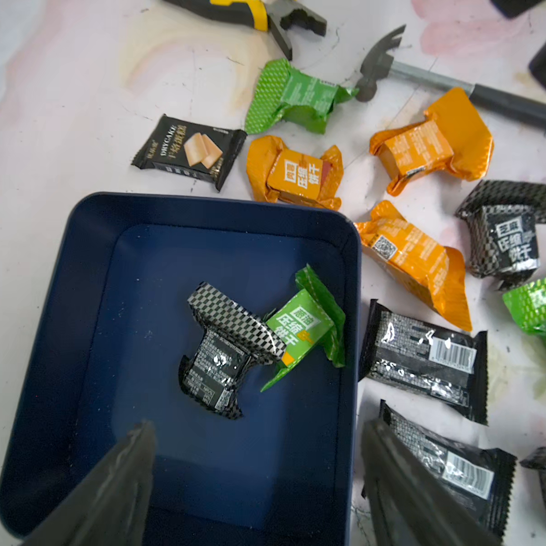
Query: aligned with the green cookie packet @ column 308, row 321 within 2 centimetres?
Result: No
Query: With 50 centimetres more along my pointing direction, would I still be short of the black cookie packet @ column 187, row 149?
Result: No
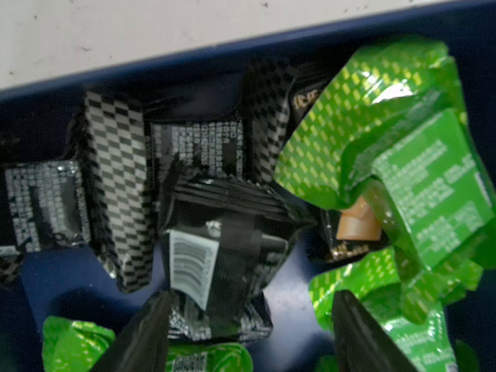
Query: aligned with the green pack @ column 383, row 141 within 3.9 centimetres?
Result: No
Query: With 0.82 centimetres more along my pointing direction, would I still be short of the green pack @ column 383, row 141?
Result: Yes
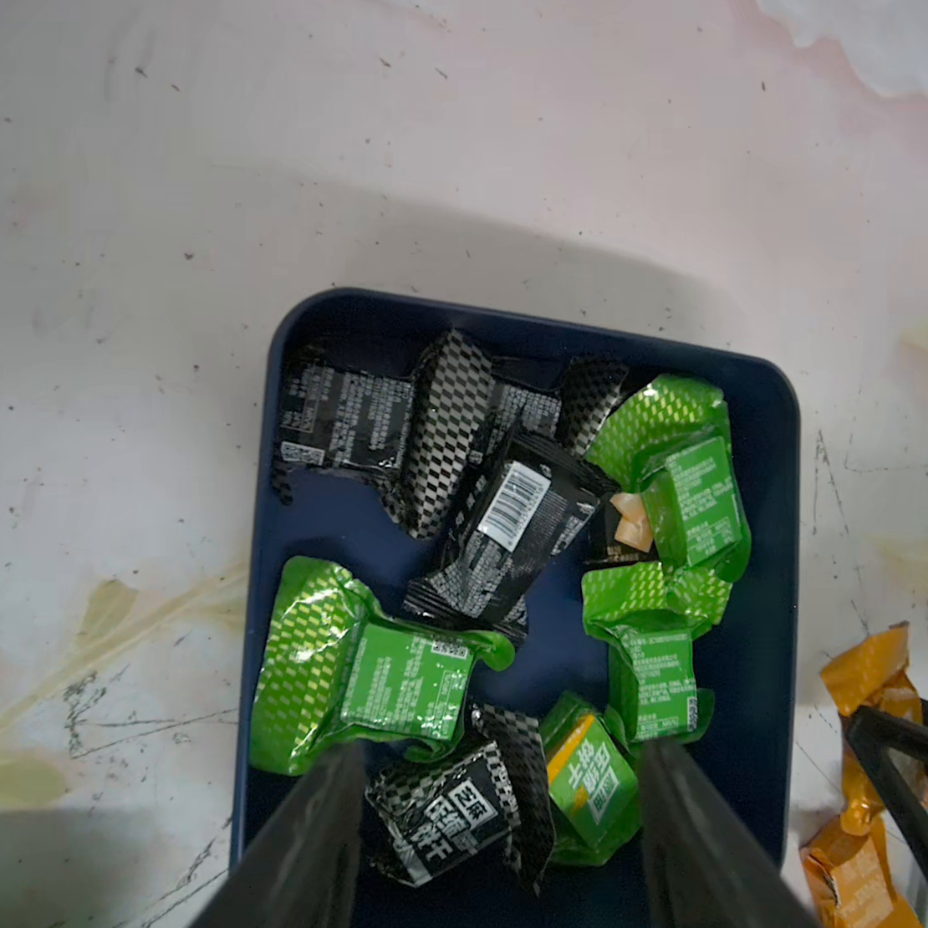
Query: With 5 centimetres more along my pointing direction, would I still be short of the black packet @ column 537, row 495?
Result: Yes
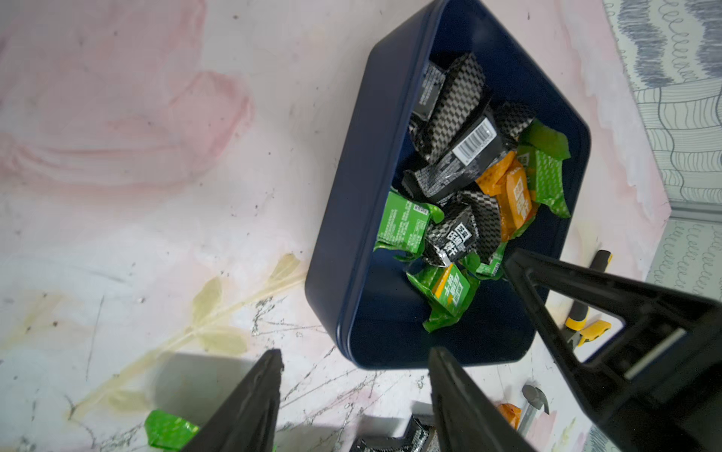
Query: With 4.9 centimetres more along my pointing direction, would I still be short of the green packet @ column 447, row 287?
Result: Yes
